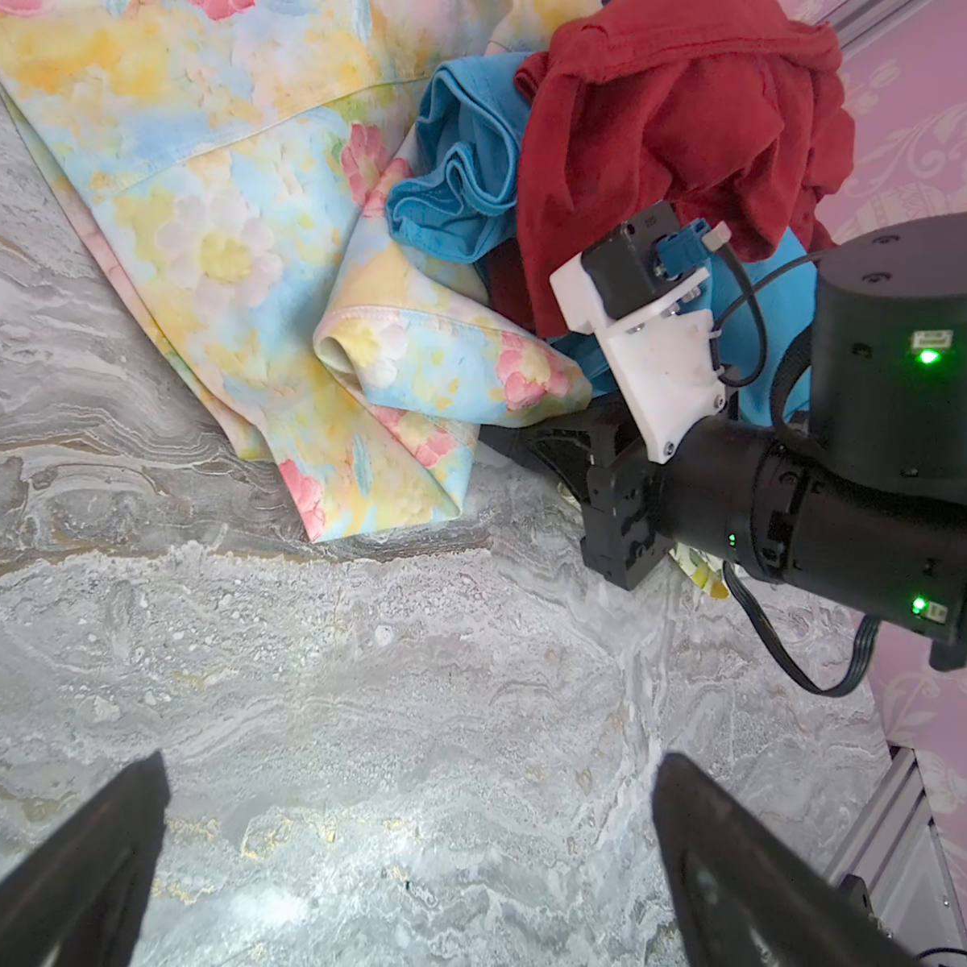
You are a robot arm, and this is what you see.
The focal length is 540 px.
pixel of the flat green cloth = Flat green cloth not found
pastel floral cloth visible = Yes
